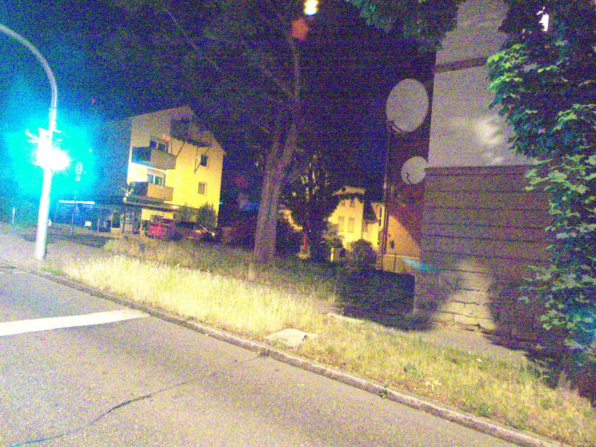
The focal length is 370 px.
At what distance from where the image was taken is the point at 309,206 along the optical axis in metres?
22.1

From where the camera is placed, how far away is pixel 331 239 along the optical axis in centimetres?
3770

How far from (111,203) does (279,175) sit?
76.7ft

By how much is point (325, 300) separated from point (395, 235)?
1456cm

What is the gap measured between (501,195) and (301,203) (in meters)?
15.6

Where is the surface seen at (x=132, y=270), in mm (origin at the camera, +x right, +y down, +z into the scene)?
(-3280, 897, 7175)

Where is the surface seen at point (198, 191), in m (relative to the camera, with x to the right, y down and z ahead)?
(-9.70, -3.01, 35.68)

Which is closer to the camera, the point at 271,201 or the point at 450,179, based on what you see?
the point at 450,179

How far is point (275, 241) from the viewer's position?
39.8 ft

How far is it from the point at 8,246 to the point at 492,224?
521 inches

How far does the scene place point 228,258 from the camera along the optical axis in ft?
41.1

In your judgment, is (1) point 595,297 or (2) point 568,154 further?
(2) point 568,154

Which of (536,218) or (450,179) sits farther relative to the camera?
(450,179)

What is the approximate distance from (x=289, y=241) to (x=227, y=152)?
20.3m

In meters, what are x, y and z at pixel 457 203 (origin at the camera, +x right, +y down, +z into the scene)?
(3.05, -0.37, 7.11)

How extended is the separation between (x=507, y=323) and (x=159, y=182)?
3065cm

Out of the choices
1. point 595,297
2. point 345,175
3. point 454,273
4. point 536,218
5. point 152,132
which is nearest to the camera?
point 595,297

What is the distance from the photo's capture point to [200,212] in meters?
32.4

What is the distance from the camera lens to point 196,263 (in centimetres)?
1126

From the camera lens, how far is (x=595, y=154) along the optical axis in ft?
13.2

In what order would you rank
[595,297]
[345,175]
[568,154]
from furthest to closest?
[345,175] → [568,154] → [595,297]

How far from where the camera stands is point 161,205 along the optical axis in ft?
106

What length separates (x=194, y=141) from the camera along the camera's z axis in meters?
33.0
